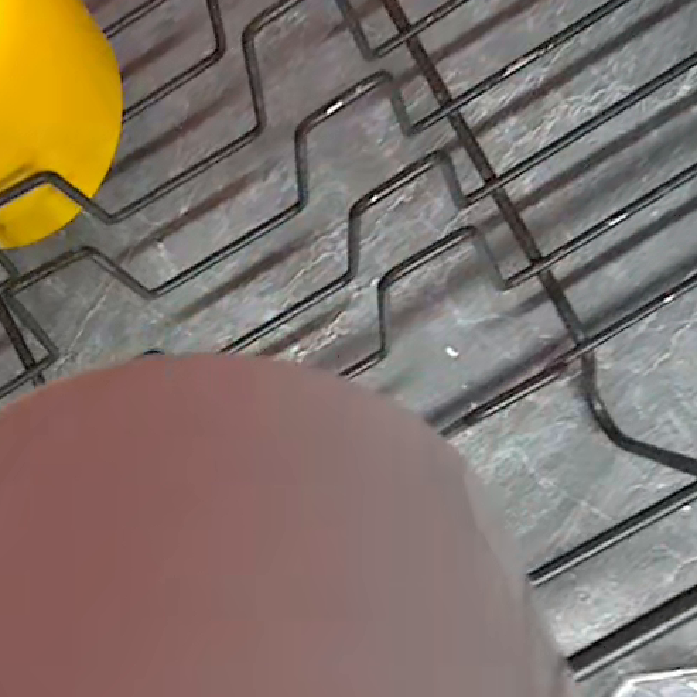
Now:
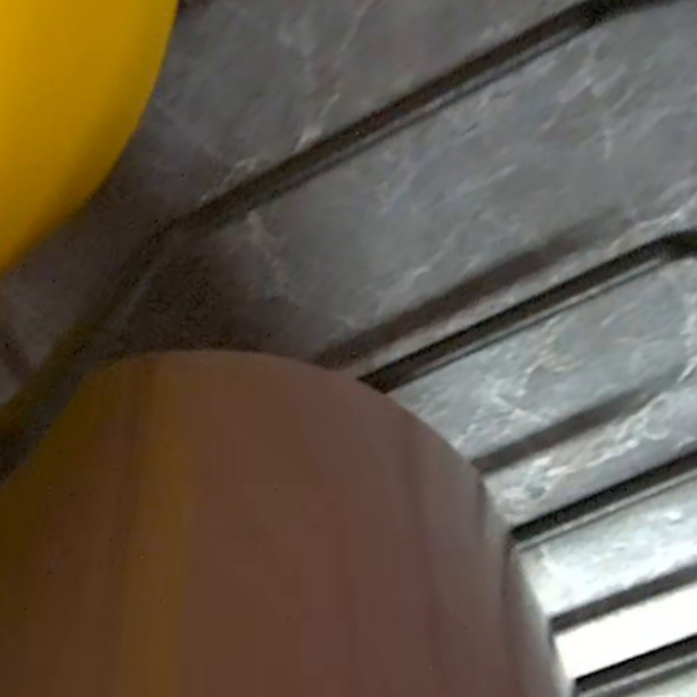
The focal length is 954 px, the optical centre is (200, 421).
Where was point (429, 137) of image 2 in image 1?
[227, 209]
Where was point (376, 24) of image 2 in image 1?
[204, 167]
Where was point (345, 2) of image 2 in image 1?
[191, 160]
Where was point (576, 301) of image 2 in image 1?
[295, 273]
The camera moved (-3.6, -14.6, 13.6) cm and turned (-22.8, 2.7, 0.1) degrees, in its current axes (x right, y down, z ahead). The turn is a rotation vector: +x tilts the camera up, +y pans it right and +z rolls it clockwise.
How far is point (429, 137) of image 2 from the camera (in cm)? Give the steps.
Match in image 1: (227, 209)
Lens distortion: small, but non-square pixels can throw off triangulation
Estimated depth ≈ 12.8 cm
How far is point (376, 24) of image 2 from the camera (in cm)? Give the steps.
Match in image 1: (204, 167)
Lens distortion: small, but non-square pixels can throw off triangulation
Estimated depth ≈ 12.4 cm
